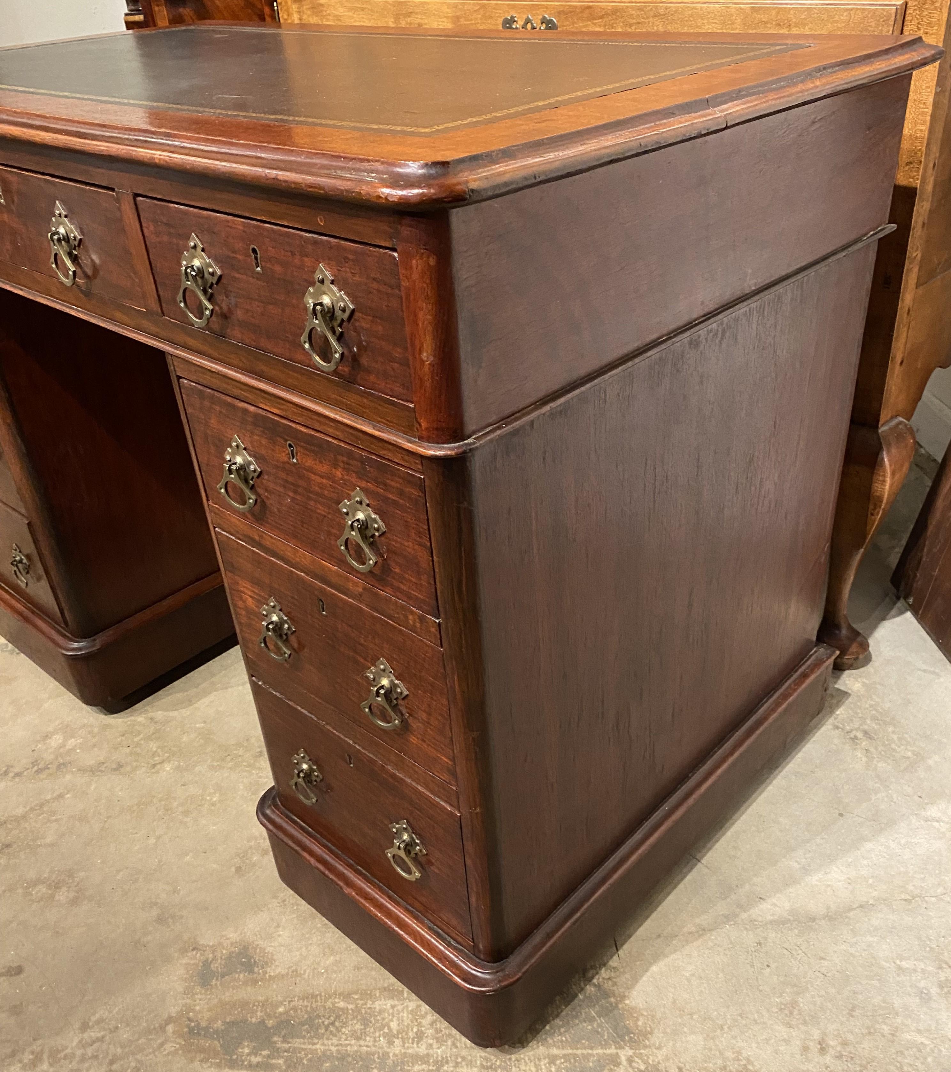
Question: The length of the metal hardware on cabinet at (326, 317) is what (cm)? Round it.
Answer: I make the metal hardware on cabinet at (326, 317) about 8 centimeters.

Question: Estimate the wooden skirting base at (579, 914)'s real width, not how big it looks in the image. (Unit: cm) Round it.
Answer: 37 centimeters, roughly.

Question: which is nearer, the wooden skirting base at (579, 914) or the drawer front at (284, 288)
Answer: The drawer front sits closer.

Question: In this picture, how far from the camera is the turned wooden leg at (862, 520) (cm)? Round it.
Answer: 180 centimeters or so.

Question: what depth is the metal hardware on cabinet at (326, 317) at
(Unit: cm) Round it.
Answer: Close to 116 centimeters.

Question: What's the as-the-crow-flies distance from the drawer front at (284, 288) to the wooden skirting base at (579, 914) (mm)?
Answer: I'd say 703 millimeters.

